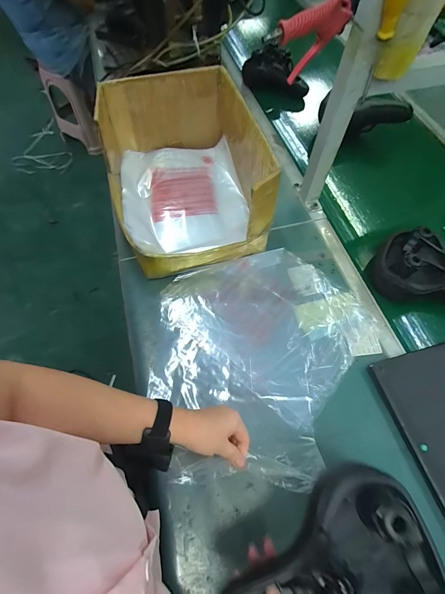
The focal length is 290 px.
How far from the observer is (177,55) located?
998 millimetres

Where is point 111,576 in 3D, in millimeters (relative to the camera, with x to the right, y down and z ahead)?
(-72, 181, 188)

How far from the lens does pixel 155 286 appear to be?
2.180ft

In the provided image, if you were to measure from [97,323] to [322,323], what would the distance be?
1162mm

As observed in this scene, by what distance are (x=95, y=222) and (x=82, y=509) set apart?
1600mm

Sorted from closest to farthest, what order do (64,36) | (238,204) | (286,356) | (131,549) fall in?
(131,549) → (286,356) → (238,204) → (64,36)

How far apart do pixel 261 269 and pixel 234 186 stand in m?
0.260

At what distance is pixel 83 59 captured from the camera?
1.268 meters

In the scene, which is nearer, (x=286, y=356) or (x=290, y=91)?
(x=286, y=356)

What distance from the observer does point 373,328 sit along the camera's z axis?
2.001ft

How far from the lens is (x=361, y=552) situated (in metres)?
0.329

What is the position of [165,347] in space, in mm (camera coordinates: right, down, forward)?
(-117, 103, 593)

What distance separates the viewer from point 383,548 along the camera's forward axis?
328mm

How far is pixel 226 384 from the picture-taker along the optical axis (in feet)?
1.838

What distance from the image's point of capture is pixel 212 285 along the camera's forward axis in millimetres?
669

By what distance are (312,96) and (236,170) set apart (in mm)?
559

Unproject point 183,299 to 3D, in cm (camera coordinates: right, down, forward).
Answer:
(-8.7, 0.6, 65.3)

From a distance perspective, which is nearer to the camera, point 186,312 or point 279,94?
point 186,312

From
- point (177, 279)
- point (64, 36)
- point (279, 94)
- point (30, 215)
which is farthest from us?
point (30, 215)

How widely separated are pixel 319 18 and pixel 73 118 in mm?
1634

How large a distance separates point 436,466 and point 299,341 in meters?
0.298

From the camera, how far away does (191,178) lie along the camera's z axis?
0.798 m

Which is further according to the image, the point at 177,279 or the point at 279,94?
the point at 279,94
